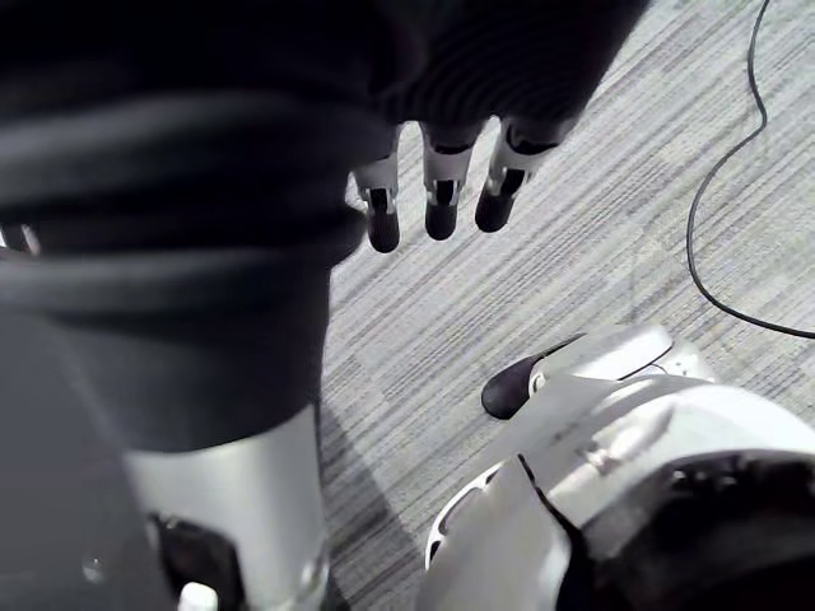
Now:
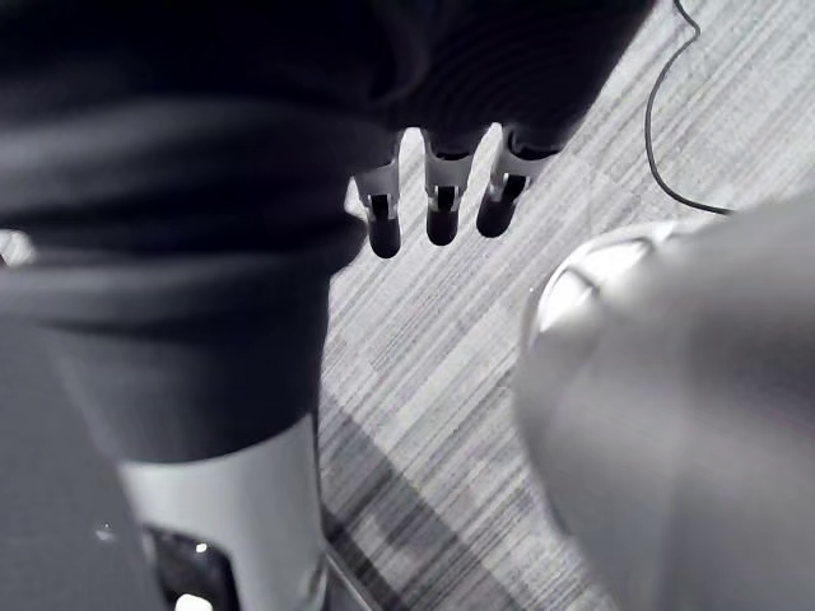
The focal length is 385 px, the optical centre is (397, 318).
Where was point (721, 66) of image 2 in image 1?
[790, 154]
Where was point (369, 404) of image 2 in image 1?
[375, 434]
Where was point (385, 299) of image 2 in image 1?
[408, 328]
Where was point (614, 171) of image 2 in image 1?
[667, 239]
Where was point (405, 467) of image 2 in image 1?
[402, 509]
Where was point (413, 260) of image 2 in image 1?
[443, 293]
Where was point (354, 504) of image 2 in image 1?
[340, 540]
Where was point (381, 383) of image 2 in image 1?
[390, 415]
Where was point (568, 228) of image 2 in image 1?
[612, 289]
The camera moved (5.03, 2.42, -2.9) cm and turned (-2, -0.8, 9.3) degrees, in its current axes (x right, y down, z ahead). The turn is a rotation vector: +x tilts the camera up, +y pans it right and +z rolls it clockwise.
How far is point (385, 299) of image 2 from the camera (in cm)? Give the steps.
Same point in image 1: (408, 328)
Lens distortion: small
Corrected for the turn = (408, 328) rotated by (2, 0.8, -9.3) degrees = (414, 312)
Disparity in x = 414 − 385 = 29 px
Pixels from centre = 414 − 397 = 17 px
Depth = (focal length × move right − pixels from centre × move ahead) / disparity = (385 × 5.03 − 17 × (-2.9)) / 29 = (1936.55 − (-49.3)) / 29 = 1985.85 / 29 = 68.5 cm
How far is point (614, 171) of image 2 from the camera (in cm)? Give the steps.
Same point in image 1: (667, 239)
Lens distortion: small
Corrected for the turn = (667, 239) rotated by (2, 0.8, -9.3) degrees = (660, 180)
Disparity in x = 660 − 614 = 46 px
Pixels from centre = 660 − 397 = 263 px
Depth = (focal length × move right − pixels from centre × move ahead) / disparity = (385 × 5.03 − 263 × (-2.9)) / 46 = (1936.55 − (-762.7)) / 46 = 2699.25 / 46 = 58.7 cm
